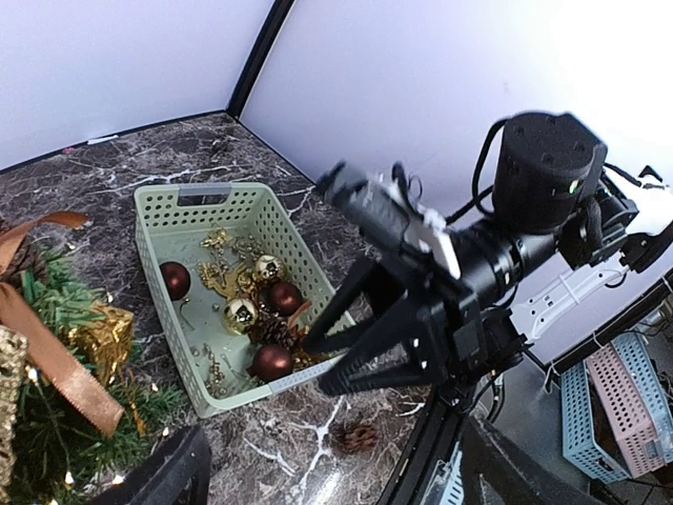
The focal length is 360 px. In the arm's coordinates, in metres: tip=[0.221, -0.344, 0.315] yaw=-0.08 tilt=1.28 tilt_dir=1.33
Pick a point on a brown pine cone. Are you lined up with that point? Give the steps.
Brown pine cone: at (26, 258)
Spot straight below the gripper: below the picture
Error right in the picture ≈ -0.126 m
Error up in the picture ≈ 0.053 m
Picture right, in the arm's axes = (cos(yaw), sin(yaw)) = (cos(-0.08), sin(-0.08)) = (0.997, -0.080)
Picture up, in the arm's axes = (-sin(yaw), cos(yaw)) = (0.080, 0.997)
Move = error right × picture right + error up × picture up = -0.126 × (0.997, -0.080) + 0.053 × (0.080, 0.997) = (-0.121, 0.063) m
Target = tip + move = (0.221, -0.344) + (-0.121, 0.063) = (0.100, -0.281) m
Distance to move = √((-0.121)² + 0.063²) = 0.136 m
Lined up (within 0.02 m)? 0.136 ≥ 0.02, so no
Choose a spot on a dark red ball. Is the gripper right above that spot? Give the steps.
Dark red ball: at (174, 273)
Spot straight below the gripper: below the picture
Error right in the picture ≈ -0.078 m
Error up in the picture ≈ 0.250 m
Picture right, in the arm's axes = (cos(yaw), sin(yaw)) = (cos(-0.08), sin(-0.08)) = (0.997, -0.080)
Picture up, in the arm's axes = (-sin(yaw), cos(yaw)) = (0.080, 0.997)
Move = error right × picture right + error up × picture up = -0.078 × (0.997, -0.080) + 0.250 × (0.080, 0.997) = (-0.058, 0.255) m
Target = tip + move = (0.221, -0.344) + (-0.058, 0.255) = (0.163, -0.089) m
Distance to move = √((-0.058)² + 0.255²) = 0.262 m
Lined up (within 0.02 m)? 0.262 ≥ 0.02, so no
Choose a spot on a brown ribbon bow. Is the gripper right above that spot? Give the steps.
Brown ribbon bow: at (47, 352)
Spot straight below the gripper: below the picture
Error right in the picture ≈ -0.095 m
Error up in the picture ≈ 0.016 m
Picture right, in the arm's axes = (cos(yaw), sin(yaw)) = (cos(-0.08), sin(-0.08)) = (0.997, -0.080)
Picture up, in the arm's axes = (-sin(yaw), cos(yaw)) = (0.080, 0.997)
Move = error right × picture right + error up × picture up = -0.095 × (0.997, -0.080) + 0.016 × (0.080, 0.997) = (-0.093, 0.024) m
Target = tip + move = (0.221, -0.344) + (-0.093, 0.024) = (0.128, -0.320) m
Distance to move = √((-0.093)² + 0.024²) = 0.096 m
Lined up (within 0.02 m)? 0.096 ≥ 0.02, so no
